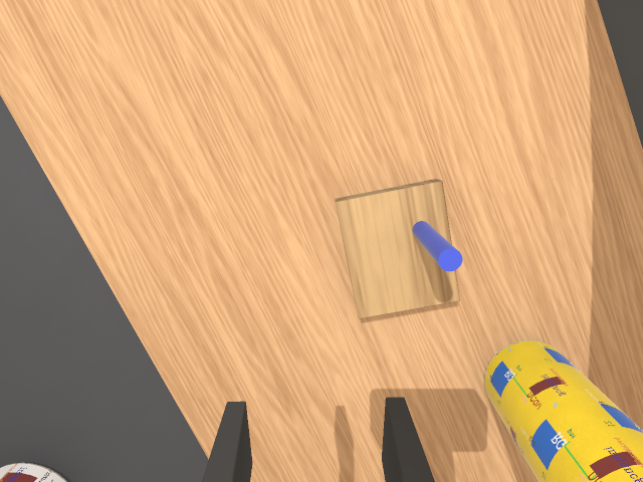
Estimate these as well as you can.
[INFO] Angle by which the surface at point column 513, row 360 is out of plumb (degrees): 0 deg
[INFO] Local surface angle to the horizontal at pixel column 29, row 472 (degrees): 90 deg
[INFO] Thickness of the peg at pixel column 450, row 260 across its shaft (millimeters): 10 millimetres
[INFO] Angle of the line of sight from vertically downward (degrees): 13 deg
